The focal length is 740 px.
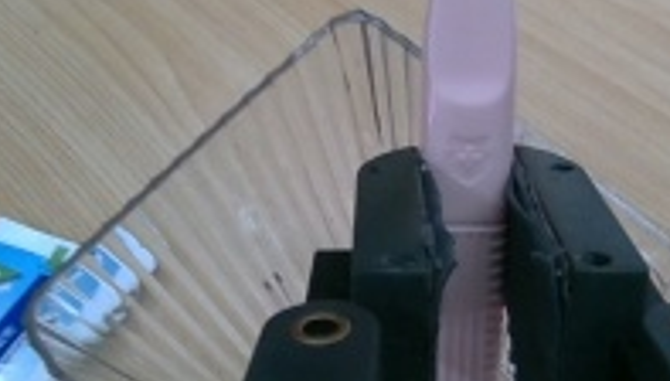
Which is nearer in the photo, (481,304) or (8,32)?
(481,304)

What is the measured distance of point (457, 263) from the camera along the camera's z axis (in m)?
0.10

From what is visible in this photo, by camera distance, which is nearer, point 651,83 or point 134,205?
point 134,205

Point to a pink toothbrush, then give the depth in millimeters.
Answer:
(474, 49), 94 millimeters

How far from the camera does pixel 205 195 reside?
156 mm

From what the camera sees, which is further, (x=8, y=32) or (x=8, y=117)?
(x=8, y=32)

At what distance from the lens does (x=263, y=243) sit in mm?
183

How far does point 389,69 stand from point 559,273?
0.284ft

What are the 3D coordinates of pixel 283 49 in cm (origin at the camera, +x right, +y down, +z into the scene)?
(-2.0, -5.7, 30.0)

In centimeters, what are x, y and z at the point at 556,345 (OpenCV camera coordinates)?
(2.3, 1.6, 7.7)

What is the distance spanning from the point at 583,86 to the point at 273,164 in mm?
153

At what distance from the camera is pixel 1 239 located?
0.26 m

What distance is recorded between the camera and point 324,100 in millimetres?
162

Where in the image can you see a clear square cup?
(226, 199)

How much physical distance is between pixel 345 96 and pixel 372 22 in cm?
2.2

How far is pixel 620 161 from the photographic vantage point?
253 mm

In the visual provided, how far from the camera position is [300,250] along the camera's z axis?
0.20 metres

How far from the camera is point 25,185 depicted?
28.7cm

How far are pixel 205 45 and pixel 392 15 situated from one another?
0.08 m
